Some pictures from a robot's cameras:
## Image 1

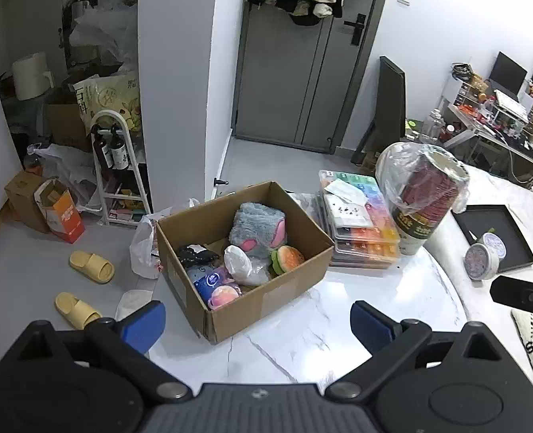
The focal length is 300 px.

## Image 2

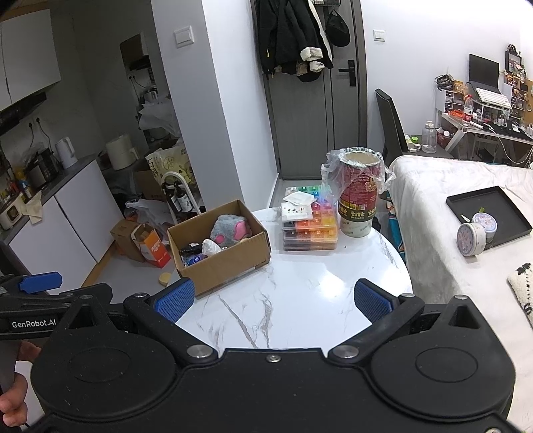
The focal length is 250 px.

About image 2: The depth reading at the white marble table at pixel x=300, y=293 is 50.3 centimetres.
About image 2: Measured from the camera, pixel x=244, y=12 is 119.5 centimetres away.
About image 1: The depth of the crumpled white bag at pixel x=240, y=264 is 38.3 centimetres.
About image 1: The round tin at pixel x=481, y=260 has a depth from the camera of 84.4 centimetres.
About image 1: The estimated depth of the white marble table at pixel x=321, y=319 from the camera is 42.8 centimetres.
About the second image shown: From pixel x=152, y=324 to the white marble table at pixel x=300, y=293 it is 46.4 centimetres.
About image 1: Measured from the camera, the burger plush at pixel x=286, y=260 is 43.7 centimetres away.
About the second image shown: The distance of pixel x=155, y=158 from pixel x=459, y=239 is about 154.9 centimetres.
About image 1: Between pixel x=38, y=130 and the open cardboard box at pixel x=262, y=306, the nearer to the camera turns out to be the open cardboard box at pixel x=262, y=306.
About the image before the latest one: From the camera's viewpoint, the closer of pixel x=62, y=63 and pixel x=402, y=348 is pixel x=402, y=348.
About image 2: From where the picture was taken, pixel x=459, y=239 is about 81.1 centimetres away.
